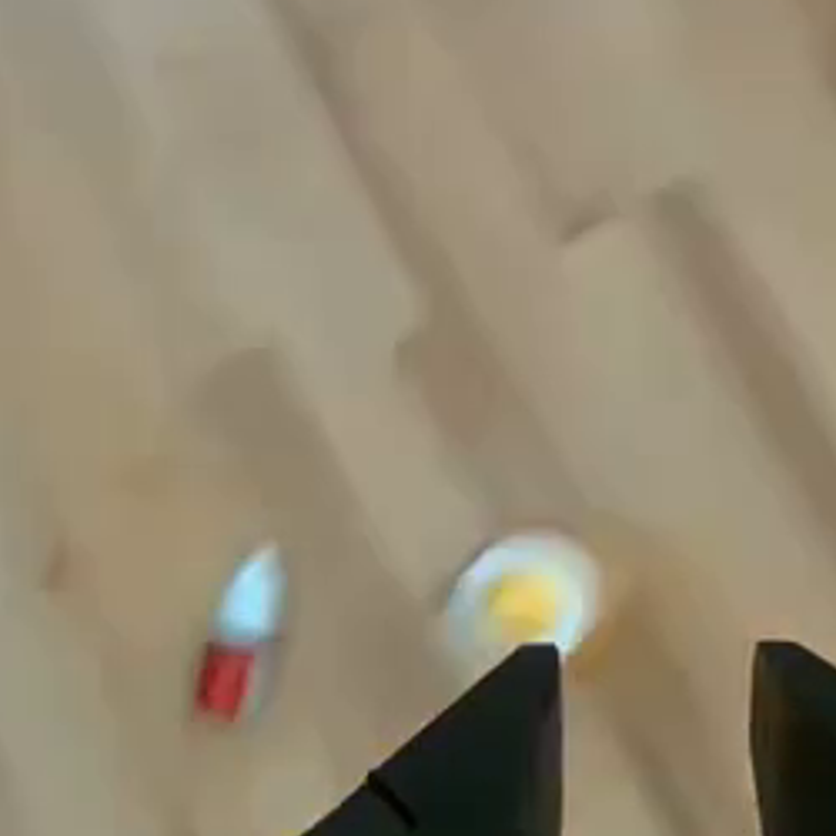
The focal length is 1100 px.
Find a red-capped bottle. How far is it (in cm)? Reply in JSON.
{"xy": [235, 630], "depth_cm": 30.6}
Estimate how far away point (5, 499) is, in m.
0.33
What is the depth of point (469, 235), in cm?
31.9
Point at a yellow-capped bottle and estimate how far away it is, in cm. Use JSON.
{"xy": [519, 600], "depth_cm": 31.0}
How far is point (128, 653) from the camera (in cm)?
32.7
